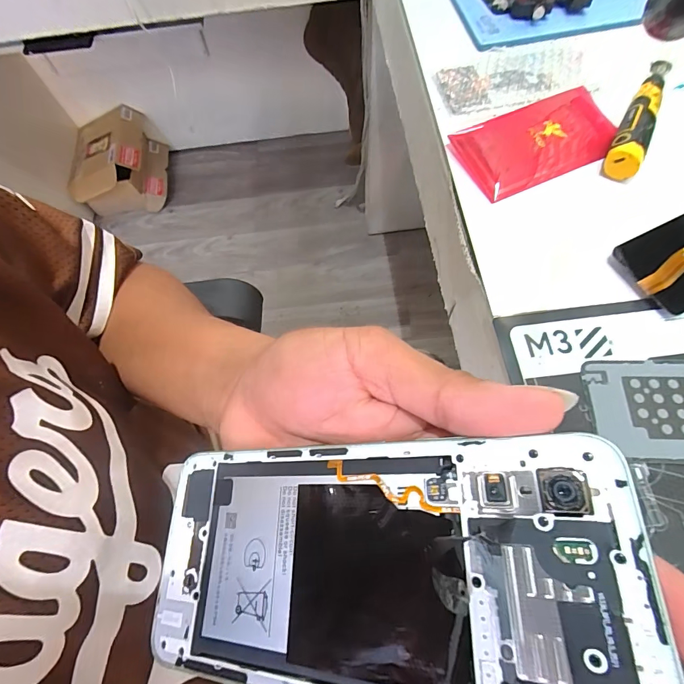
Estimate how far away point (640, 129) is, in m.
0.360
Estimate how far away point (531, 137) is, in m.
0.374
